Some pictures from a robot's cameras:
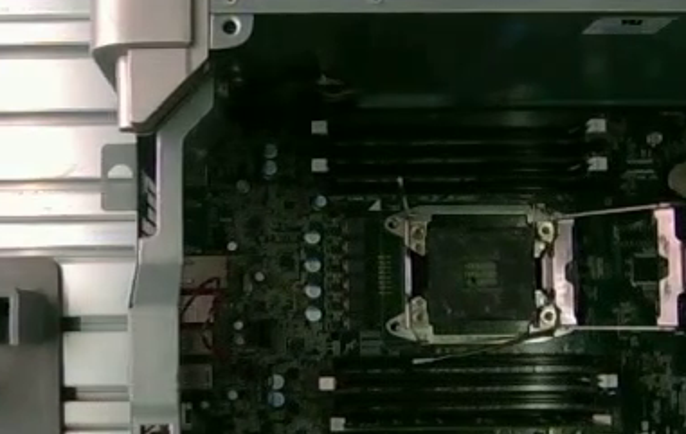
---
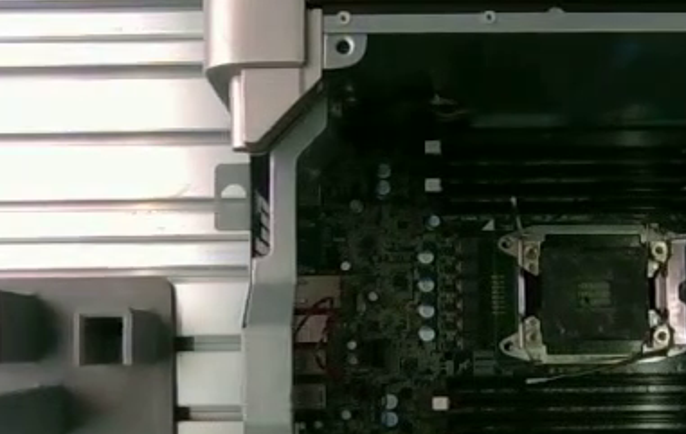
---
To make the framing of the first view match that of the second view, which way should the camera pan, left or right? left
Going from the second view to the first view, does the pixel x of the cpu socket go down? yes
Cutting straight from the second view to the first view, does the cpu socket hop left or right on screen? left
